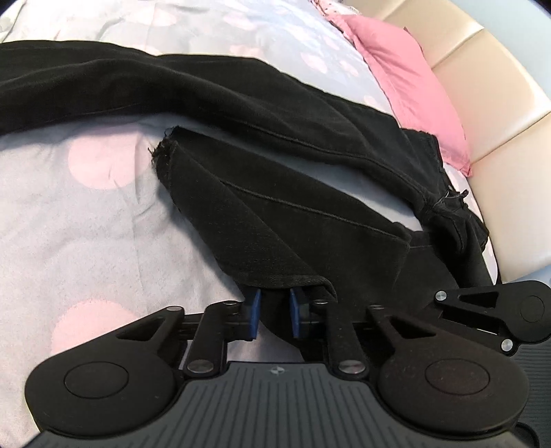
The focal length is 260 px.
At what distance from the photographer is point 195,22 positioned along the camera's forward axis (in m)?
0.30

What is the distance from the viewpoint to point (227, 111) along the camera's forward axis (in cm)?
19.7

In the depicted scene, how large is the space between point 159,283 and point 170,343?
0.291ft

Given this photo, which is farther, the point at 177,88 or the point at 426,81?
the point at 426,81

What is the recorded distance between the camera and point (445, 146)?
0.62 meters

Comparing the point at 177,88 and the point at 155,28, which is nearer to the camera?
the point at 177,88

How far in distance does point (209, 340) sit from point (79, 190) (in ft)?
0.49

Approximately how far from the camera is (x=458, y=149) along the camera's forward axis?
670 mm

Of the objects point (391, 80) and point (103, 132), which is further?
point (391, 80)

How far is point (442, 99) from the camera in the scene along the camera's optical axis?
0.66m

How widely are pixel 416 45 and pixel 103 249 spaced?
122.2cm

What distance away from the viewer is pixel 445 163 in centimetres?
66.6

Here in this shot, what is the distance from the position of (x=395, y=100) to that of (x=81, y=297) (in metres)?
0.79

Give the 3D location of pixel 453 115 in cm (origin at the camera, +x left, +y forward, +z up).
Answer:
(-60.0, 66.2, 38.8)

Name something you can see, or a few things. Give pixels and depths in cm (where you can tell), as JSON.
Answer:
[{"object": "pink pillow", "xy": [410, 86], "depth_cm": 63.2}, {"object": "cream padded headboard", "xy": [482, 69]}]

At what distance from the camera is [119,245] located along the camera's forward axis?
0.14 meters

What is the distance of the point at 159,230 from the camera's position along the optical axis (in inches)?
6.48

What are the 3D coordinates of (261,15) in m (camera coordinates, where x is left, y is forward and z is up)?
(0.038, 0.452, 0.507)
